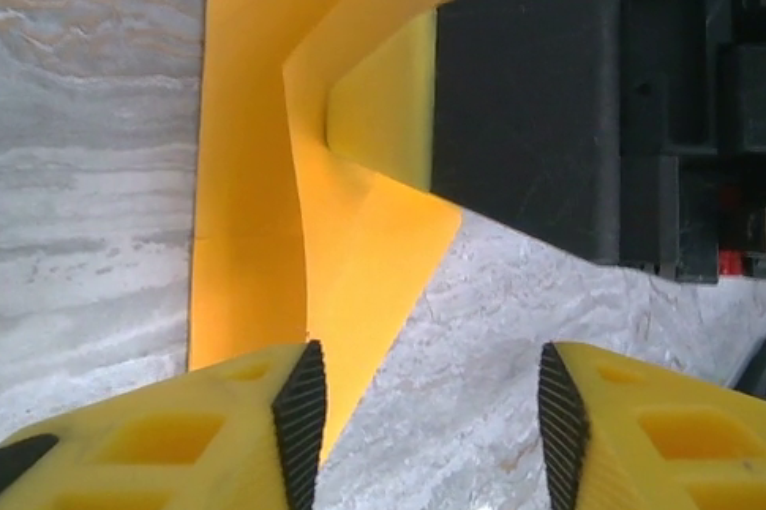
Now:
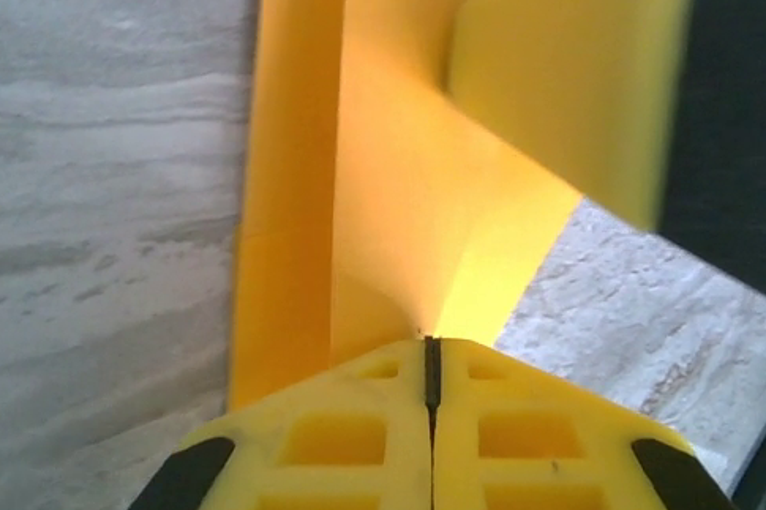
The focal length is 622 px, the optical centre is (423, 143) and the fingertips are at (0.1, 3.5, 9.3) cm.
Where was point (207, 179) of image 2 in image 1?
[174, 205]
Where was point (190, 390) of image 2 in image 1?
[165, 341]
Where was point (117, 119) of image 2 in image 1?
[121, 168]
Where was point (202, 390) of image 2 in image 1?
[173, 342]
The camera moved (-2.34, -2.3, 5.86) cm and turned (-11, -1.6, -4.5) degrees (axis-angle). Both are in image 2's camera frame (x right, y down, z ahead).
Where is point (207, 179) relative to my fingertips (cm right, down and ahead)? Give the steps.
Match in image 1: (174, 205)
Lens distortion: small
With the camera's turn undone = (174, 205) rotated by (11, 1.6, 4.5) degrees = (194, 66)
Parallax in y = 66 - 179 = -113 px
Pixels from centre = 66 - 143 = -77 px
Depth = (focal length · move down - pixels from centre · move ahead) / parallax = (622 · (-2.3) - (-77) · 5.86) / (-113) = (-1430.6 - (-451.22)) / (-113) = -979.38 / (-113) = 8.7 cm
Right of the camera = (x - centre x) · depth / focal length = (207 - 423) · 8.7 / 622 = -3.0 cm
Down from the camera = (y - centre y) · depth / focal length = (179 - 143) · 8.7 / 622 = 0.5 cm
From the fingertips = (right, down, depth) - fingertips = (-3.0, 0.5, 8.7) - (0.1, 3.5, 9.3) = (-3.1, -3.0, -0.6) cm
If I closed now, would that point be between the fingertips? no
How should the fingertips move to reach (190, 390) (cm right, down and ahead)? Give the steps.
Match in image 1: (165, 341)
Lens distortion: small
With the camera's turn undone = (165, 341) rotated by (11, 1.6, 4.5) degrees = (185, 195)
Parallax in y = 195 - 390 = -195 px
Pixels from centre = 195 - 143 = 52 px
Depth = (focal length · move down - pixels from centre · move ahead) / parallax = (622 · (-2.3) - 52 · 5.86) / (-195) = (-1430.6 - 304.72) / (-195) = -1735.32 / (-195) = 8.9 cm
Right of the camera = (x - centre x) · depth / focal length = (190 - 423) · 8.9 / 622 = -3.3 cm
Down from the camera = (y - centre y) · depth / focal length = (390 - 143) · 8.9 / 622 = 3.5 cm
From the fingertips = (right, down, depth) - fingertips = (-3.3, 3.5, 8.9) - (0.1, 3.5, 9.3) = (-3.4, 0.0, -0.4) cm
If I closed now, would that point be between the fingertips? maybe
